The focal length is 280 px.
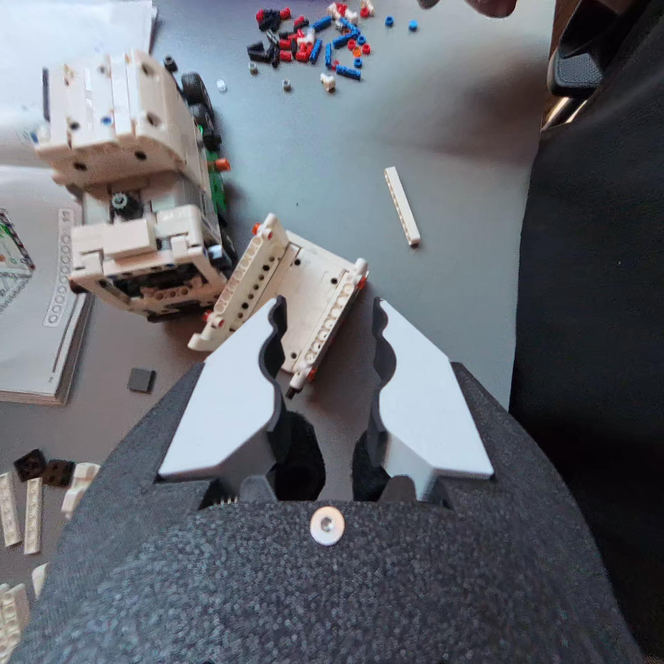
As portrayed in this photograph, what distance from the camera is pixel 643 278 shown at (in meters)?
0.147

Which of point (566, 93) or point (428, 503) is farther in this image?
point (566, 93)

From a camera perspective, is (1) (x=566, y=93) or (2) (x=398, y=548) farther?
(1) (x=566, y=93)

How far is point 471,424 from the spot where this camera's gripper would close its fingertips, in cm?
9.6

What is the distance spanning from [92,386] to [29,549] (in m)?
0.112

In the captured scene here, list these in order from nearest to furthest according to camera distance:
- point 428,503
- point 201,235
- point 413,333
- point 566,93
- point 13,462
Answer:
point 428,503 → point 413,333 → point 201,235 → point 13,462 → point 566,93

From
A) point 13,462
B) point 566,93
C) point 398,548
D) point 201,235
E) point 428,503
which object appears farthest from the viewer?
point 566,93

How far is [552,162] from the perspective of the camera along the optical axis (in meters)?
0.215

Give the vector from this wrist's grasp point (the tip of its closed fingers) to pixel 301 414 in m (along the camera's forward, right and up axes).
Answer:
(0.055, -0.023, -0.076)

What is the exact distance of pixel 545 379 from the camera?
19.1cm

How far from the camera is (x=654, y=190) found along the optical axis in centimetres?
14.7

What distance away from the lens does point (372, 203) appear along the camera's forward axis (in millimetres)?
238

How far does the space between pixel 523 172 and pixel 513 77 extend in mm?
98

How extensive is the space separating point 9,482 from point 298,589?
281 mm

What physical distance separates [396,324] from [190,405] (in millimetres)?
78

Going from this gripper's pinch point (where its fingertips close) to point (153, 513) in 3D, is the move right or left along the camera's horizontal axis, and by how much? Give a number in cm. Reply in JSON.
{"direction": "left", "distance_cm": 3.5}

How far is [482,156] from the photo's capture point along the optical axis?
24.4 cm

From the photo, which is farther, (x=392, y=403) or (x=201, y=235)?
(x=201, y=235)

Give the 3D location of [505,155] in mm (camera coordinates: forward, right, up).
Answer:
(244, 152, 155)

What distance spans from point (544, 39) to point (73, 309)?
0.481 m

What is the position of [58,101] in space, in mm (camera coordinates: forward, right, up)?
(142, -139, 117)

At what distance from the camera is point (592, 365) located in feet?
0.546

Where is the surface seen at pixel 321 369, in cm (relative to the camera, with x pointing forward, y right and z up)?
(21.4, -0.8, -2.9)

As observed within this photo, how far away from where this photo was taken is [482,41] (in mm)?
265

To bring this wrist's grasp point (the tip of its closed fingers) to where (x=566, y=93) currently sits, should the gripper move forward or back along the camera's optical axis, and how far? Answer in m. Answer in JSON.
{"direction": "forward", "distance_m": 0.162}

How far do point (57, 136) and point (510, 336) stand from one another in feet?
0.995

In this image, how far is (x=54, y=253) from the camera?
0.222 m
